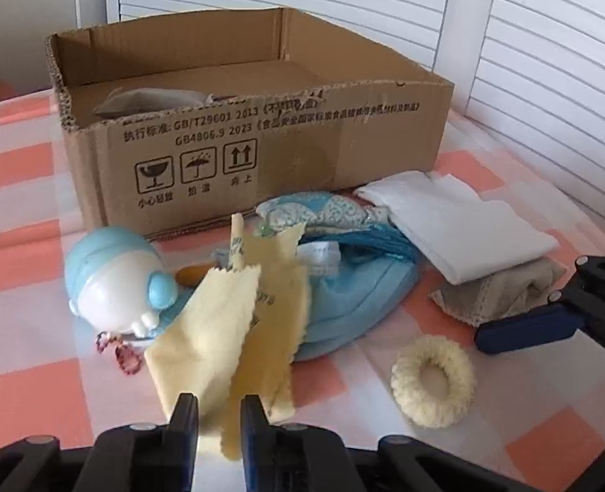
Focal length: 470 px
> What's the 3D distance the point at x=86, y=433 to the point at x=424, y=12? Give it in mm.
approx. 569 millimetres
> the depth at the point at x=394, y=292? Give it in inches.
approx. 9.3 inches
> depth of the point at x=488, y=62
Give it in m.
approx. 0.474 metres
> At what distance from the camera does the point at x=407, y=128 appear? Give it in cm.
approx. 30.9 centimetres
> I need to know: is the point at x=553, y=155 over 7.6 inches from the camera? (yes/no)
yes
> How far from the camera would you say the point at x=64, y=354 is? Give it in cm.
approx. 19.5 centimetres
